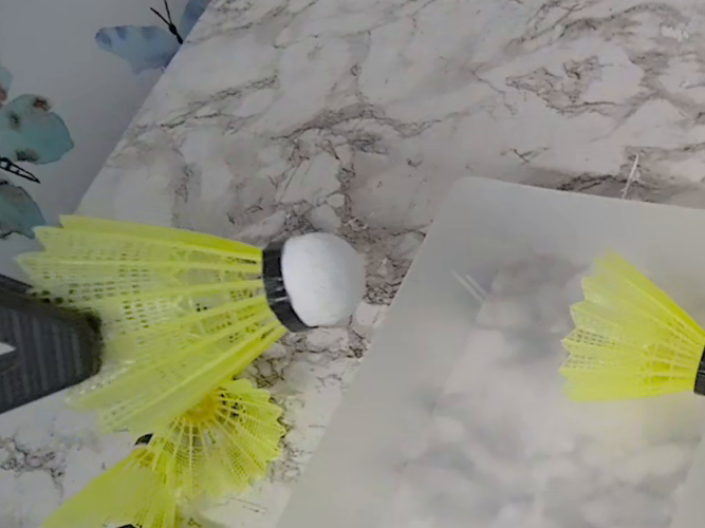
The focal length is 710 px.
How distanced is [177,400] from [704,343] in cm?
18.4

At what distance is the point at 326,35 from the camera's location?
0.627 meters

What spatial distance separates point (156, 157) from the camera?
680mm

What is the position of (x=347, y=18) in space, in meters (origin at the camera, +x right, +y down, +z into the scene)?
(0.005, -0.177, 0.621)

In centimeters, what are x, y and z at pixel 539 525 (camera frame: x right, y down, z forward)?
(7.9, 10.8, 30.0)

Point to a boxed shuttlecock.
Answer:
[639,336]

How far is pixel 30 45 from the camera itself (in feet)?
2.512

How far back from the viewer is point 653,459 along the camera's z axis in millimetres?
278

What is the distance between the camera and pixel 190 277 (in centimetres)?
21.0

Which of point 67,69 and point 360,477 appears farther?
point 67,69

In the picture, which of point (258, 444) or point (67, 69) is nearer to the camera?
point (258, 444)

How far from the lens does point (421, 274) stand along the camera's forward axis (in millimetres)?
356

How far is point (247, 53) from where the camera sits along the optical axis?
2.243 ft

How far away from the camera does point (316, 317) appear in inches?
8.12

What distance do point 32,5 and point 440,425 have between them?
0.563m

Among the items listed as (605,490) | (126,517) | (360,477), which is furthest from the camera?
(126,517)

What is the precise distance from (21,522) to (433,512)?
0.312 metres

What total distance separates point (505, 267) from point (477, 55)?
171 millimetres
